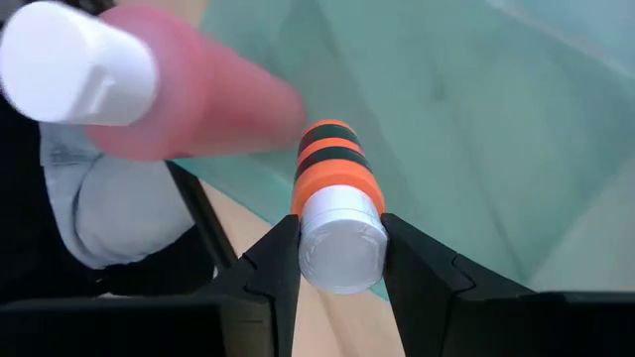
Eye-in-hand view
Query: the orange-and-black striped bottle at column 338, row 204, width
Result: 3.1 cm.
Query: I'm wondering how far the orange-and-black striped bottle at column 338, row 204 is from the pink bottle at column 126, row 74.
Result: 6.7 cm.
